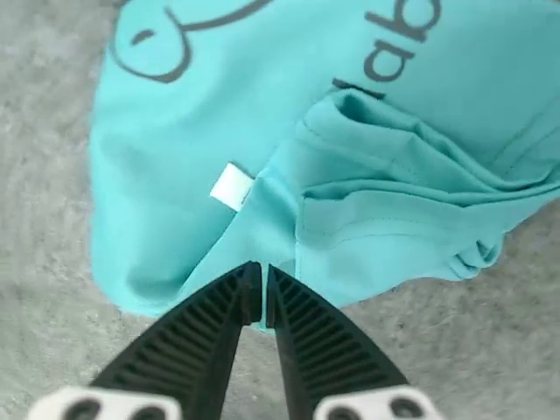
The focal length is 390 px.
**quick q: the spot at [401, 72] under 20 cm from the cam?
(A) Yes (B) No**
A

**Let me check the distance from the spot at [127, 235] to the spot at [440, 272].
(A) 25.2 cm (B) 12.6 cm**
B

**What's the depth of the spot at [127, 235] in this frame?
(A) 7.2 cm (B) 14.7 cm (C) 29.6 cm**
B

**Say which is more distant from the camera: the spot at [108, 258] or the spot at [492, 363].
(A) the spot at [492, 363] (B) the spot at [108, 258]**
A

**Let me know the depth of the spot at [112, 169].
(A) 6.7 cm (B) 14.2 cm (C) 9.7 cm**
B

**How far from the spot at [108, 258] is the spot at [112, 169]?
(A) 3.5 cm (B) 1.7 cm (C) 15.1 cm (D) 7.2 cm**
A

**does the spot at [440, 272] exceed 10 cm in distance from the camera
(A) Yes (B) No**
A

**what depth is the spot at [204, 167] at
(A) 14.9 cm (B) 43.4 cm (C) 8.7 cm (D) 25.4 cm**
A

